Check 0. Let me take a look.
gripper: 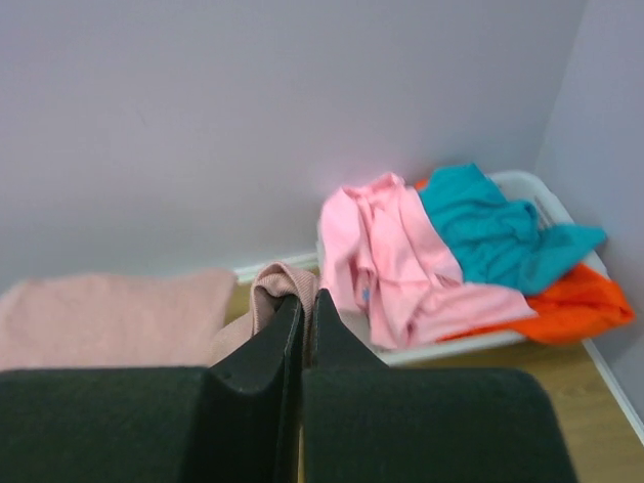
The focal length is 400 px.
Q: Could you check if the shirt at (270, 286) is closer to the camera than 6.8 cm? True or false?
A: False
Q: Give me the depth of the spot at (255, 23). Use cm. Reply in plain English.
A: In camera coordinates, the spot at (255, 23) has a depth of 42.0 cm.
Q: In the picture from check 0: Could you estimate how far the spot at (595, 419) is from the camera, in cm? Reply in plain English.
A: Measured from the camera, the spot at (595, 419) is 48.4 cm away.
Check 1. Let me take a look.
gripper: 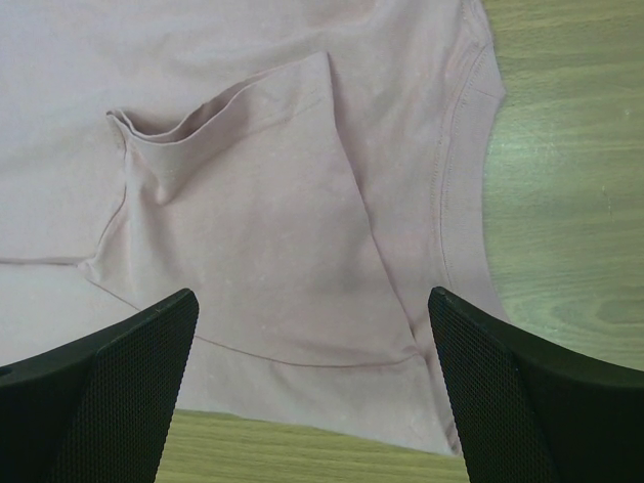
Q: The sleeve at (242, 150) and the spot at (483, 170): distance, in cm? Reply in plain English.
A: The estimated distance from the spot at (483, 170) to the sleeve at (242, 150) is 14.2 cm.
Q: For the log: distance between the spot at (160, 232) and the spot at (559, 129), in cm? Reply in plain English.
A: The Euclidean distance from the spot at (160, 232) to the spot at (559, 129) measures 24.5 cm.
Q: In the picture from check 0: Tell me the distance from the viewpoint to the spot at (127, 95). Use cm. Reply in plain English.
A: The estimated depth of the spot at (127, 95) from the camera is 46.0 cm.
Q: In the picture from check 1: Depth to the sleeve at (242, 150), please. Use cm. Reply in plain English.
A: Seen from the camera, the sleeve at (242, 150) lies at a depth of 24.7 cm.
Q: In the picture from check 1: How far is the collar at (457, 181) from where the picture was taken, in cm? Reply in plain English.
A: As far as I can tell, the collar at (457, 181) is 22.5 cm from the camera.
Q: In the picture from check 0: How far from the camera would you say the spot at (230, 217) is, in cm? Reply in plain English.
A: The estimated depth of the spot at (230, 217) from the camera is 63.3 cm.
